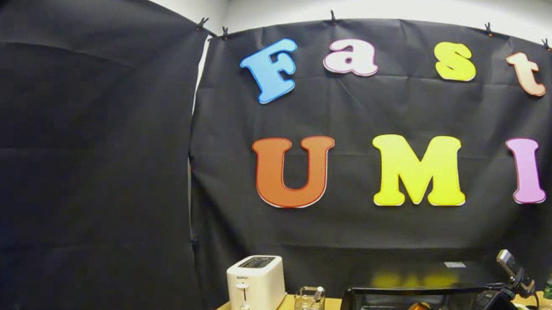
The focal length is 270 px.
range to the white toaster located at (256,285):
0.58 m
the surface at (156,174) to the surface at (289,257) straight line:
0.58 m
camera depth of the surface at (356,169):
0.88 m
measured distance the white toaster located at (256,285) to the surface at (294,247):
0.31 m
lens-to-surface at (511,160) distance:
0.70 m
